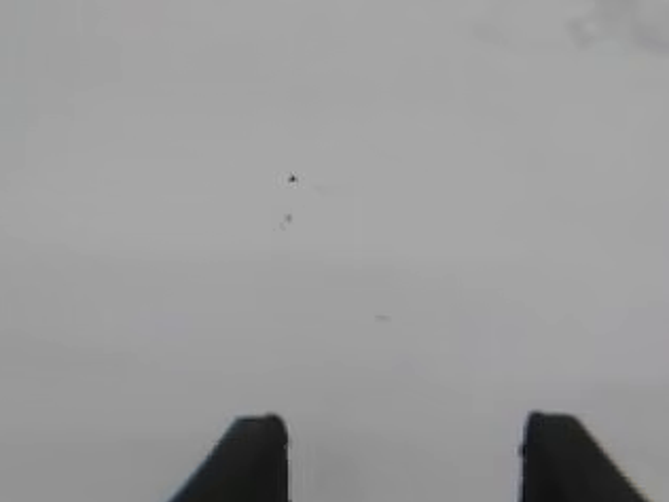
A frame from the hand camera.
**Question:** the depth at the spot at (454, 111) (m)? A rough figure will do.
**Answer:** 0.46m

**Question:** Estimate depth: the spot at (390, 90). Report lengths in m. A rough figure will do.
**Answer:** 0.47m

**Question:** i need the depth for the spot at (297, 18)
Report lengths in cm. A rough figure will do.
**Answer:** 50cm

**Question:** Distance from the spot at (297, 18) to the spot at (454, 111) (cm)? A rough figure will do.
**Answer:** 9cm

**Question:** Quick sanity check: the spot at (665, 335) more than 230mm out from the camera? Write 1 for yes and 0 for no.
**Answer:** 1

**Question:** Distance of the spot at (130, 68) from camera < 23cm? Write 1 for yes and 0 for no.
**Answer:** 0

